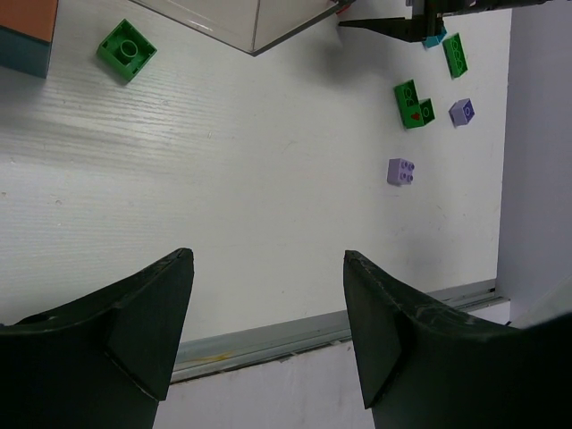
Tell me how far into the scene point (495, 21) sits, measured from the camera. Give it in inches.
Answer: Around 26.1 in.
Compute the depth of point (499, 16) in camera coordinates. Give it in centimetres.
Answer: It's 66.9 cm away.
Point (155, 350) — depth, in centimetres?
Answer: Roughly 10.6 cm from the viewpoint.
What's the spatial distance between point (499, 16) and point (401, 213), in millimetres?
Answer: Roughly 472 mm in a straight line.
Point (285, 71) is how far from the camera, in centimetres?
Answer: 38.9 cm from the camera.
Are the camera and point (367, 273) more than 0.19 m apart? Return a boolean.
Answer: False
